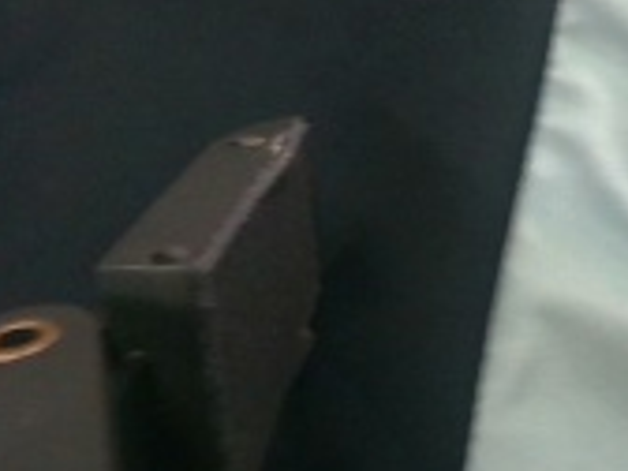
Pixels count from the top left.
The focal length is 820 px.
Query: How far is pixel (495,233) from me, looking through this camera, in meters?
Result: 0.124 meters
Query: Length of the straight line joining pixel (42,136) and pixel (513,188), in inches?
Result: 4.1 inches
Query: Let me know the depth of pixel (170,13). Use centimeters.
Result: 18.2 centimeters
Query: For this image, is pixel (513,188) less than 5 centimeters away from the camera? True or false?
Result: false
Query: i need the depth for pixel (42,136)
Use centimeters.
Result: 18.4 centimeters
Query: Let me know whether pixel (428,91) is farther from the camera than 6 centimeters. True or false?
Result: true
